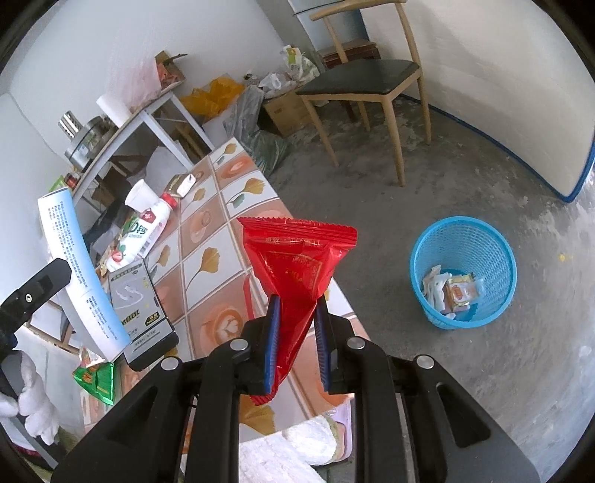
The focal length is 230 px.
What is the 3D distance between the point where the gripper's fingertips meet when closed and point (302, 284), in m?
0.026

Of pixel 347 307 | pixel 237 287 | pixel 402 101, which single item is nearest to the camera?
pixel 347 307

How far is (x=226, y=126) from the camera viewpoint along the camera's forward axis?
1397mm

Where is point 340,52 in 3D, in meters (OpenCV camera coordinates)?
(0.205, -0.869, 0.742)

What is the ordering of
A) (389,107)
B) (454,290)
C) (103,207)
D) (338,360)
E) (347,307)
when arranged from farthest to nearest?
(103,207), (389,107), (454,290), (347,307), (338,360)

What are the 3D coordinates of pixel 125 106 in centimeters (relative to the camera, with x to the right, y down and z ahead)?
(-68.3, -56.3, 60.4)

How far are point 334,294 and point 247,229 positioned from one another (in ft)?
0.404

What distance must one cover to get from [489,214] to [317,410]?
2.726ft

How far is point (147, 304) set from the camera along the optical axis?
0.254 metres

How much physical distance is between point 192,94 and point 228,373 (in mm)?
1884

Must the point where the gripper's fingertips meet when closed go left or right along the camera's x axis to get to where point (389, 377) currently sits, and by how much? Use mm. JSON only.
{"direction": "right", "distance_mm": 29}

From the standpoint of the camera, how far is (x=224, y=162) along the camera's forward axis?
46.0 centimetres

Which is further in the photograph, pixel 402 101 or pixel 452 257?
pixel 402 101

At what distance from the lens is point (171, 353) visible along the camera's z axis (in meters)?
0.228

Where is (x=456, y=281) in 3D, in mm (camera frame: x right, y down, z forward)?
(435, 97, 498)

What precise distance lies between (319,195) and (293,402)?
0.909 m

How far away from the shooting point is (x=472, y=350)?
424mm

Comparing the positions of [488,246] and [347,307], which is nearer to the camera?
[347,307]

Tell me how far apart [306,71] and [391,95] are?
1.125 m

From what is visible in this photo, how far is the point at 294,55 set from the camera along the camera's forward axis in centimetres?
124.9

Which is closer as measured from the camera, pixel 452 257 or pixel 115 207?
pixel 452 257

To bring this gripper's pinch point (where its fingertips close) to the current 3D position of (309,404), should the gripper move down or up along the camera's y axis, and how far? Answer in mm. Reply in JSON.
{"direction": "down", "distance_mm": 85}

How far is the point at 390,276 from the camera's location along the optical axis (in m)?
0.660

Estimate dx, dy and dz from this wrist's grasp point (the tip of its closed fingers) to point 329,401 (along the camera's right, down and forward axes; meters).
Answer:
(0.026, 0.081, 0.014)

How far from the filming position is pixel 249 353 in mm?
75

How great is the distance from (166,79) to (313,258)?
6.001 feet

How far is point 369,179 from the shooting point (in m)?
0.906
